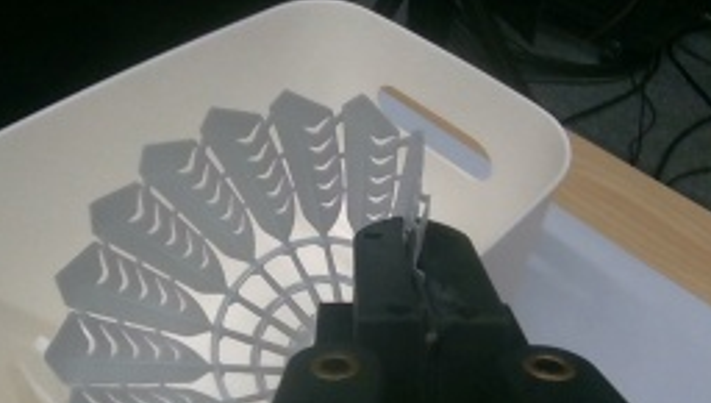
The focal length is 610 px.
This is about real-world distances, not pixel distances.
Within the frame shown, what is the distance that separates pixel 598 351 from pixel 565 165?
16.0cm

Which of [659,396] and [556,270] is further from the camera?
[556,270]

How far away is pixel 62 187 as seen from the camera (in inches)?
11.50

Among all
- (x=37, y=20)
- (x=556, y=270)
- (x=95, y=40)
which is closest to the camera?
(x=556, y=270)

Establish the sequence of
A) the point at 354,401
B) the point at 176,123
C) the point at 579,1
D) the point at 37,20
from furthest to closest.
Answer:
the point at 579,1 > the point at 37,20 > the point at 176,123 > the point at 354,401

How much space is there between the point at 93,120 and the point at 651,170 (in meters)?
1.35

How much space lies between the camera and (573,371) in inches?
2.84

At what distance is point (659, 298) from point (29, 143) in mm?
363

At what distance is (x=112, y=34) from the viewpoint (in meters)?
1.25

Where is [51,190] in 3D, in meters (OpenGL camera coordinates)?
(-0.147, 0.005, -0.289)

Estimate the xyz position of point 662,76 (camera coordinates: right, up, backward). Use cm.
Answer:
(80.6, 32.7, -161.5)

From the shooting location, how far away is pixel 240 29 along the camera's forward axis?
0.32 meters

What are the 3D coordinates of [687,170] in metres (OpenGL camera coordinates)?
(0.750, 0.068, -1.378)

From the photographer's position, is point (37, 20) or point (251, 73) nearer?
point (251, 73)

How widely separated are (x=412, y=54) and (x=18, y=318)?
0.25 m

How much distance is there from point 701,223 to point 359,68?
28.4 centimetres

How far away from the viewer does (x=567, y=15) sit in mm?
1533

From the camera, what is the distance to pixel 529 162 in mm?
283

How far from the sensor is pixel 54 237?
0.30 m

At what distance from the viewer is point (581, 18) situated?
1.49 metres

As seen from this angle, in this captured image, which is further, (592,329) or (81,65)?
(81,65)

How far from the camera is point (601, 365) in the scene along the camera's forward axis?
1.129ft

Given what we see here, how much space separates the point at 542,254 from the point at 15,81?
1.14 meters
